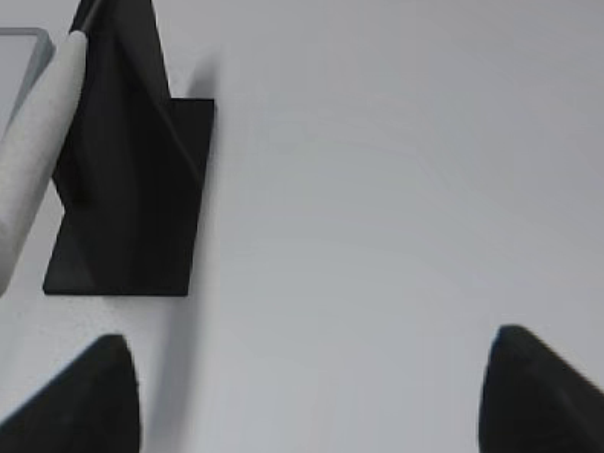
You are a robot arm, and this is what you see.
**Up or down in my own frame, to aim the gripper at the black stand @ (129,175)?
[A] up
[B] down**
B

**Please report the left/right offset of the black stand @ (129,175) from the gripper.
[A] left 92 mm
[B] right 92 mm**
A

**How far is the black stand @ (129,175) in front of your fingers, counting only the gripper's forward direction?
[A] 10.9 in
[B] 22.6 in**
A

